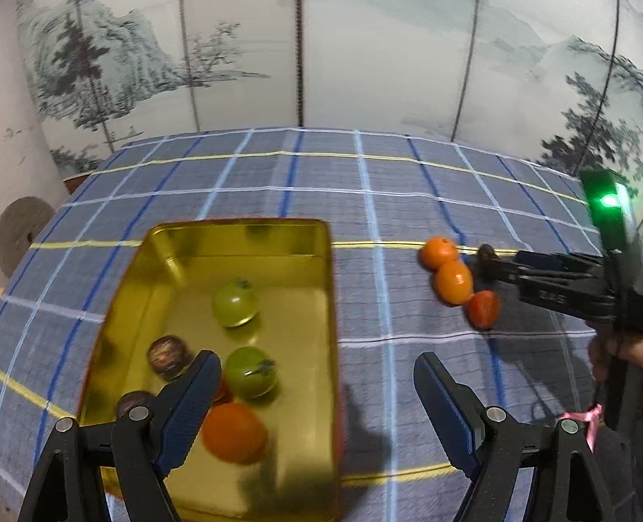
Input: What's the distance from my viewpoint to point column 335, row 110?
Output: 0.789 m
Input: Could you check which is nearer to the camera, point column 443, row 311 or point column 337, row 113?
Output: Point column 443, row 311
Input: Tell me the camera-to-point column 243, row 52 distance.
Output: 0.713 m
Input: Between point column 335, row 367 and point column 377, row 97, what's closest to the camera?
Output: Point column 335, row 367
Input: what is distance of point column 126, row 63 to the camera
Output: 0.748 m
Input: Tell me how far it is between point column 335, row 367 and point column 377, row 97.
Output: 0.819 m
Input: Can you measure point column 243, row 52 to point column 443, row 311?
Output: 0.928 m
